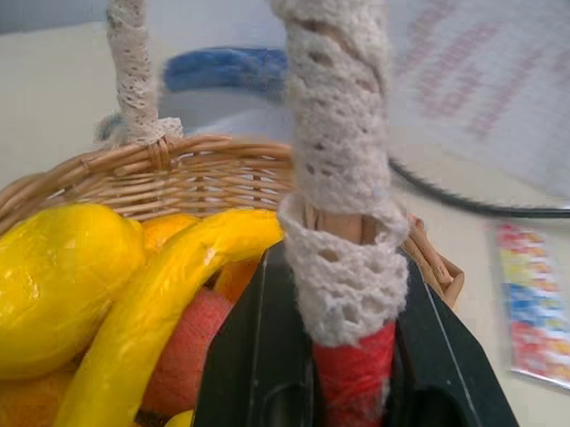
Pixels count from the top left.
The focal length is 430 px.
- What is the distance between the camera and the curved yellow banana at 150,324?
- 0.132 m.
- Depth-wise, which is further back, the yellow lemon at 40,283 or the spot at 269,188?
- The spot at 269,188.
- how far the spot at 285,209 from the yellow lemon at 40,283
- 0.132 m.
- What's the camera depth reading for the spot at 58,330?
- 0.156 m.
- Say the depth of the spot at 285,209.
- 0.060 m.
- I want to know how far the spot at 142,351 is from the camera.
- 0.131 m.
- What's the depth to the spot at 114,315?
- 0.134 m.
